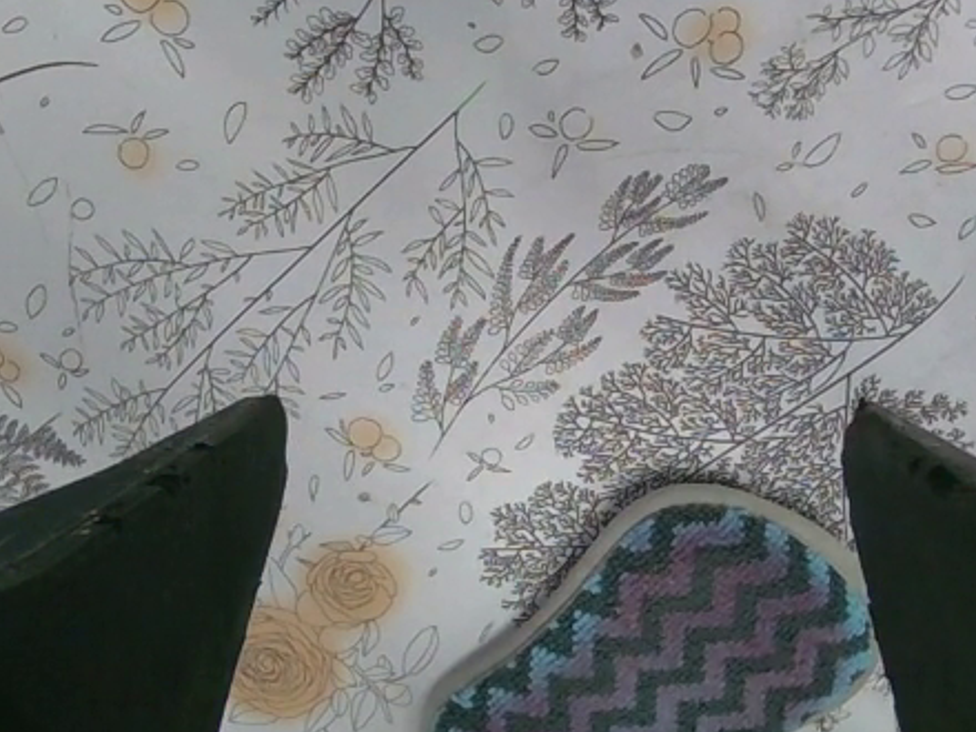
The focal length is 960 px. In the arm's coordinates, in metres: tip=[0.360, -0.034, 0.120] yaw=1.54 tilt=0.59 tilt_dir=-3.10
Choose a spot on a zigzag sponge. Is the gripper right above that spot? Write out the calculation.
Zigzag sponge: pixel (671, 646)
Where the gripper would land: (586, 257)
Error right in the image ≈ 0.024 m
Error up in the image ≈ -0.108 m
Image right, in the arm's axes = (cos(yaw), sin(yaw)) = (cos(1.54), sin(1.54)) = (0.031, 1.000)
Image up, in the arm's axes = (-sin(yaw), cos(yaw)) = (-1.000, 0.031)
Move = error right · image right + error up · image up = 0.024 · (0.031, 1.000) + (-0.108) · (-1.000, 0.031) = (0.109, 0.021) m
Goal = tip + move = (0.360, -0.034) + (0.109, 0.021) = (0.469, -0.013) m
Distance to move = √(0.109² + 0.021²) = 0.111 m
Lined up (within 0.02 m)? 0.111 ≥ 0.02, so no
